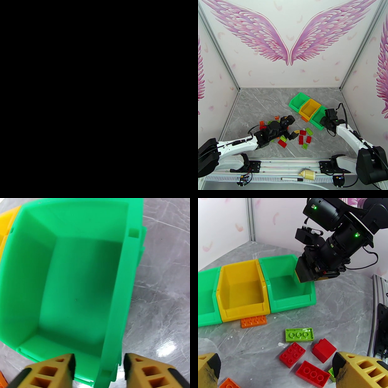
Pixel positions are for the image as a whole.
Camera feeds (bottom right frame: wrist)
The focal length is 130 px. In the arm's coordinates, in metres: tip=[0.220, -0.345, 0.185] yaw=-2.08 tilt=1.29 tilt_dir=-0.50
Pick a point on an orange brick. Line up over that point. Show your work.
Orange brick: pixel (254, 320)
Where the gripper would land: (279, 386)
Offset right in the image ≈ -0.060 m
Offset up in the image ≈ 0.158 m
Image right, in the arm's axes = (cos(yaw), sin(yaw)) = (cos(-2.08), sin(-2.08)) = (-0.487, -0.873)
Image up, in the arm's axes = (-sin(yaw), cos(yaw)) = (0.873, -0.487)
Move = offset right × image right + offset up × image up = -0.060 × (-0.487, -0.873) + 0.158 × (0.873, -0.487) = (0.167, -0.025) m
Goal = tip + move = (0.220, -0.345) + (0.167, -0.025) = (0.387, -0.370) m
Length of the move = √(0.167² + (-0.025)²) = 0.169 m
Lined up already (within 0.02 m)? 0.169 ≥ 0.02, so no
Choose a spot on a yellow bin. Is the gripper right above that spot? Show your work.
Yellow bin: pixel (244, 312)
Where the gripper would land: (279, 386)
Offset right in the image ≈ -0.079 m
Offset up in the image ≈ 0.161 m
Image right, in the arm's axes = (cos(yaw), sin(yaw)) = (cos(-2.08), sin(-2.08)) = (-0.487, -0.873)
Image up, in the arm's axes = (-sin(yaw), cos(yaw)) = (0.873, -0.487)
Move = offset right × image right + offset up × image up = -0.079 × (-0.487, -0.873) + 0.161 × (0.873, -0.487) = (0.179, -0.009) m
Goal = tip + move = (0.220, -0.345) + (0.179, -0.009) = (0.399, -0.354) m
Length of the move = √(0.179² + (-0.009)²) = 0.179 m
Lined up (within 0.02 m)? 0.179 ≥ 0.02, so no
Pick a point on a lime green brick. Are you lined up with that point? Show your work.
Lime green brick: pixel (299, 334)
Where the gripper would land: (279, 386)
Offset right in the image ≈ 0.047 m
Offset up in the image ≈ 0.119 m
Image right, in the arm's axes = (cos(yaw), sin(yaw)) = (cos(-2.08), sin(-2.08)) = (-0.487, -0.873)
Image up, in the arm's axes = (-sin(yaw), cos(yaw)) = (0.873, -0.487)
Move = offset right × image right + offset up × image up = 0.047 × (-0.487, -0.873) + 0.119 × (0.873, -0.487) = (0.081, -0.099) m
Goal = tip + move = (0.220, -0.345) + (0.081, -0.099) = (0.301, -0.444) m
Length of the move = √(0.081² + (-0.099)²) = 0.128 m
Lined up (within 0.02 m)? 0.128 ≥ 0.02, so no
